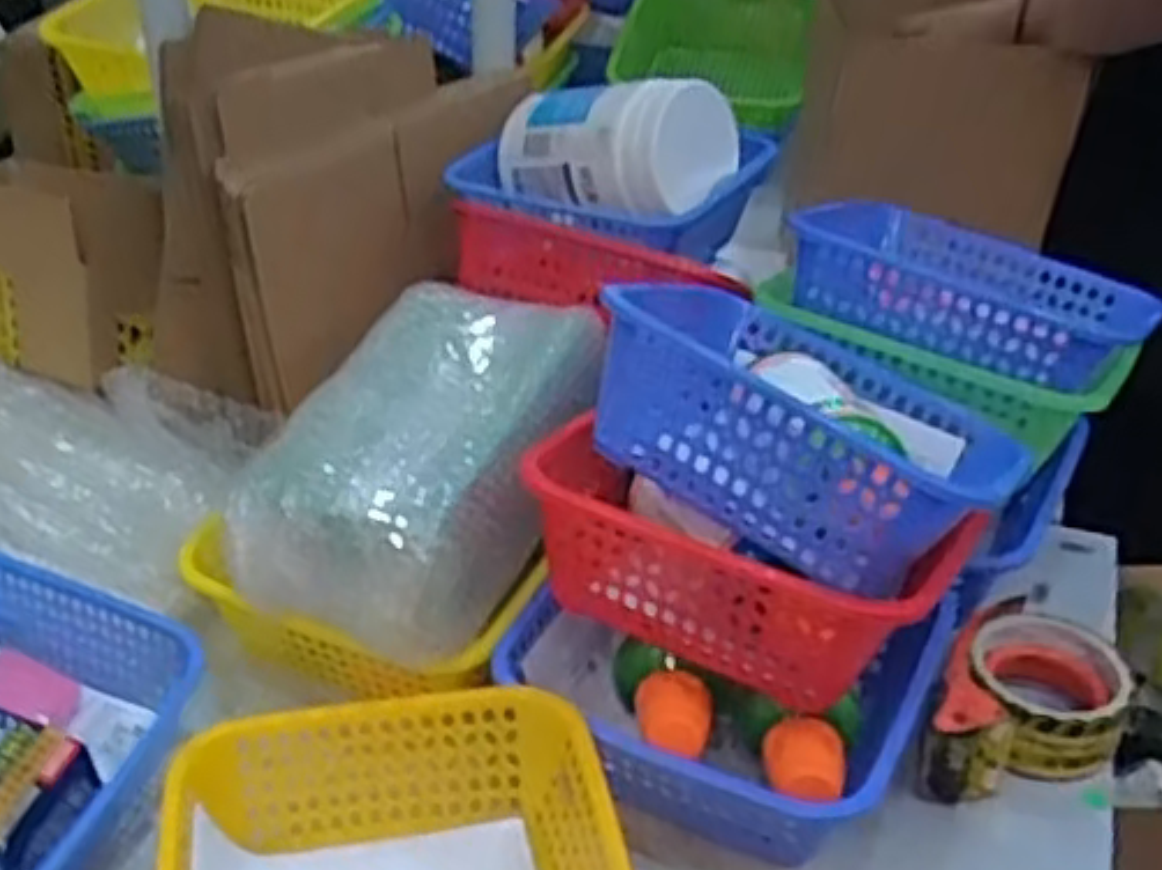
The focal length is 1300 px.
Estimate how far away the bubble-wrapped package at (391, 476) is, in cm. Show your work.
Opposite edges: (503, 298), (360, 646)
True size ≈ 23.5 cm
Apparent size = √((503 − 360)² + (646 − 298)²) = 376 px
Depth = focal length × true size ÷ apparent size = 1300 × 23.5 ÷ 376 = 81.2 cm
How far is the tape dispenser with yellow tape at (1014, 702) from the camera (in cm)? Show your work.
Opposite edges: (933, 704), (1131, 703)
True size ≈ 11.8 cm
Apparent size = √((1131 − 933)² + (704 − 703)²) = 198 px
Depth = focal length × true size ÷ apparent size = 1300 × 11.8 ÷ 198 = 77.5 cm
